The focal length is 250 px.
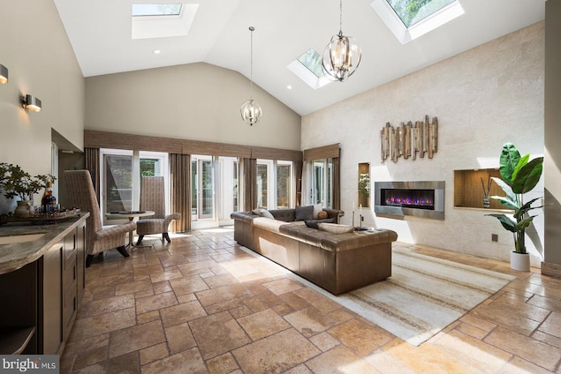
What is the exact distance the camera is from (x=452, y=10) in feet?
13.6

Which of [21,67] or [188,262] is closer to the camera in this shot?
[21,67]

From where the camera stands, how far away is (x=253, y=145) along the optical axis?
785cm

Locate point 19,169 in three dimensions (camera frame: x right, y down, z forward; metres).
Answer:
(-2.10, -0.14, 2.06)

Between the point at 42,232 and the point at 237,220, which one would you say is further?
the point at 237,220

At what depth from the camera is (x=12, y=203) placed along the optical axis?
221 centimetres

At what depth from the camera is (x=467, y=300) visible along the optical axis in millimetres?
2787

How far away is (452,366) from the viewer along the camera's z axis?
176 cm

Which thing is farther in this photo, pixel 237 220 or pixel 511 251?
pixel 237 220

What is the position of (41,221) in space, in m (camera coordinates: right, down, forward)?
(-1.91, 0.28, 2.05)

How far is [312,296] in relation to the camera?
2.87 meters

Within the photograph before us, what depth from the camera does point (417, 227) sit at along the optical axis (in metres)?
5.45

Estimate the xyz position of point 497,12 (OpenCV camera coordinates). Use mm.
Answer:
(3291, -2641, 3847)

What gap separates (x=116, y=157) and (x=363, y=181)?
641cm

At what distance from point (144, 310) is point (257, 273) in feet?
4.93

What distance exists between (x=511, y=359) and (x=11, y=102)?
4.38 meters

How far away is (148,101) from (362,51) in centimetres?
514

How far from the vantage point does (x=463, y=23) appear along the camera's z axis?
13.6 ft

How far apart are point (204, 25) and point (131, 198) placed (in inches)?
178

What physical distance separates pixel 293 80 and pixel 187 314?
6.35 meters

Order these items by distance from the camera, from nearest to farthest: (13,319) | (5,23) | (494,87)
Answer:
(13,319), (5,23), (494,87)

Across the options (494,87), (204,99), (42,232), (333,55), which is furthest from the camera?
(204,99)

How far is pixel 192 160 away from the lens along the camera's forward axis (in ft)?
24.7
